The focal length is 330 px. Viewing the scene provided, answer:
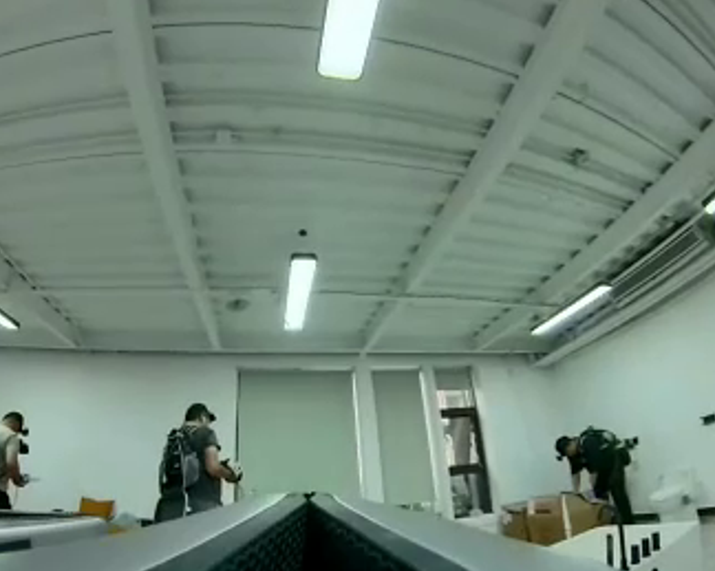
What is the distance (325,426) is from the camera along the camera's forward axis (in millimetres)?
3954

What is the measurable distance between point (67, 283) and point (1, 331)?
6.541 ft

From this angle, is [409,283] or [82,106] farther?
[409,283]

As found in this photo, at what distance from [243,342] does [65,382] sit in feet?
8.060

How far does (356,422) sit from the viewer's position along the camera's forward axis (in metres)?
4.064

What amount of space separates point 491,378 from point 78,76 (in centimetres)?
551.0

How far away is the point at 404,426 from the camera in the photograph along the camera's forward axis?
4.218 meters

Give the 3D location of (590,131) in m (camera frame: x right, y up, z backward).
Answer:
(1.534, 1.035, -1.948)

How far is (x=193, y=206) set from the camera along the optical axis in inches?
83.67

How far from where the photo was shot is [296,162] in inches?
77.87

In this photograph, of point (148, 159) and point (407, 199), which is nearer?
point (148, 159)

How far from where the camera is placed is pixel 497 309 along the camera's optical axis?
159.12 inches

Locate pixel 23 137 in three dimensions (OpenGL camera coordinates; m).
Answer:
(-1.923, 0.977, -1.342)

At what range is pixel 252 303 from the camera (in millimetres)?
2747

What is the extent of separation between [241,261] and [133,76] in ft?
5.702

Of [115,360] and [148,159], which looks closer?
[148,159]

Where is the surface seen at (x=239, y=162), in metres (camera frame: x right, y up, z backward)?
(-0.695, 0.767, -1.905)

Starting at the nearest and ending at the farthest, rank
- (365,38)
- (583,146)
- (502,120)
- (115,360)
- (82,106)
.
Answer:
(365,38)
(82,106)
(502,120)
(583,146)
(115,360)

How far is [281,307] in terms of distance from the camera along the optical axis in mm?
3494

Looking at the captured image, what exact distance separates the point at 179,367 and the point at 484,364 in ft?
14.315

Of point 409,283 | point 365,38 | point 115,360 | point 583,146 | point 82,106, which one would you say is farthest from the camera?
point 115,360

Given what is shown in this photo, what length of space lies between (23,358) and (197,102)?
4.359 metres

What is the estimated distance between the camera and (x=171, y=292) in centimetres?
287.6
